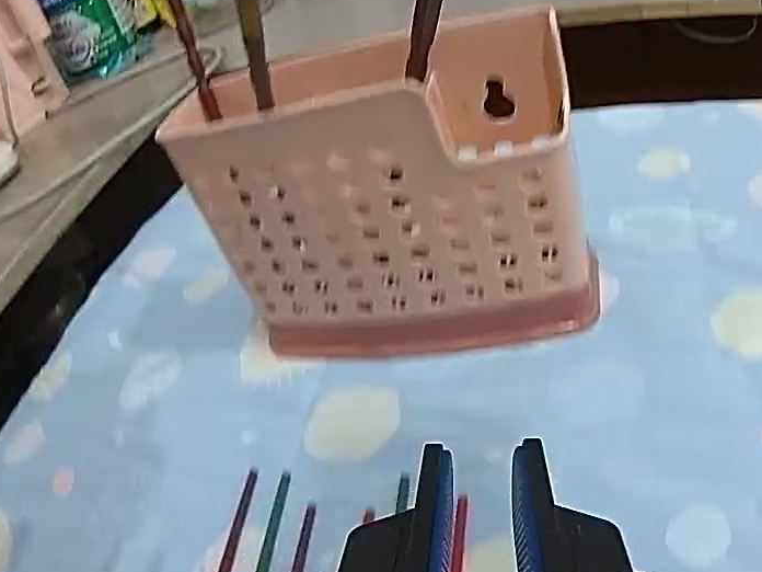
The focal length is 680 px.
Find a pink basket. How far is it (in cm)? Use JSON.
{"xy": [380, 213], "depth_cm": 29.7}
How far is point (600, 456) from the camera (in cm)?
28.1
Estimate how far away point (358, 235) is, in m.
0.307
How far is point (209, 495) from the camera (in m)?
0.311
